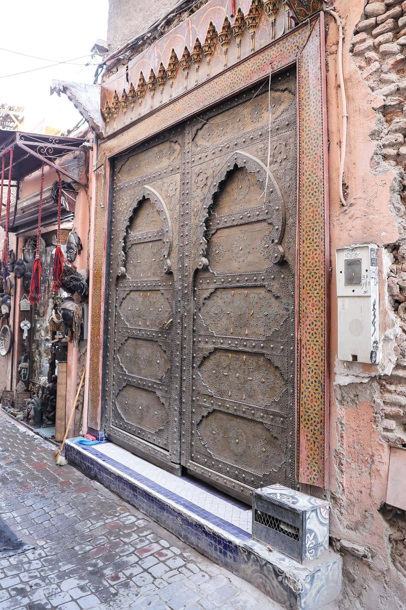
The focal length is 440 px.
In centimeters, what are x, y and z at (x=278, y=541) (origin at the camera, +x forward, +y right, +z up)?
(259, 44, -139)

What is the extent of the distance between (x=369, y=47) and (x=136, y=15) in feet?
11.7

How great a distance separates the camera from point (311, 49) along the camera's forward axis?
286 cm

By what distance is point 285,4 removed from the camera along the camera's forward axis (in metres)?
2.89

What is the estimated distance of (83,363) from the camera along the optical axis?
5445mm

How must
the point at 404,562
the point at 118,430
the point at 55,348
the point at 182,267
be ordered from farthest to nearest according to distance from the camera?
1. the point at 55,348
2. the point at 118,430
3. the point at 182,267
4. the point at 404,562

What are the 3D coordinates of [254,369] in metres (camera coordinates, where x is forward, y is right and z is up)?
(3.31, 0.39, -0.48)

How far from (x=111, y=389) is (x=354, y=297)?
11.1 feet

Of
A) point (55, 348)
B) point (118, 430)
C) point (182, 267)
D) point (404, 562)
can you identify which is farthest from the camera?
point (55, 348)

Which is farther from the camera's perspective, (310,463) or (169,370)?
(169,370)

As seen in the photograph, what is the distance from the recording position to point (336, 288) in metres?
2.54

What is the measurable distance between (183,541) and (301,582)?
3.81ft

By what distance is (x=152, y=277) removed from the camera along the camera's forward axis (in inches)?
179

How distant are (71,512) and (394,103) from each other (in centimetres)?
388

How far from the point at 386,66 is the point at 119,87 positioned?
327 centimetres

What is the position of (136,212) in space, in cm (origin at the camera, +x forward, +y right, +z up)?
(483, -73, 101)

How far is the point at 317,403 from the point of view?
2676 mm

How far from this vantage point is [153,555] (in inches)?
122

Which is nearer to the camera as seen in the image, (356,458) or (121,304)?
(356,458)

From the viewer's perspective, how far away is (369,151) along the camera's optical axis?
8.38 feet

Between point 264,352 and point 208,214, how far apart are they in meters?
1.33

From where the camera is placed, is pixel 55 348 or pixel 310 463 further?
pixel 55 348

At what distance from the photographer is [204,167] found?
12.7 feet
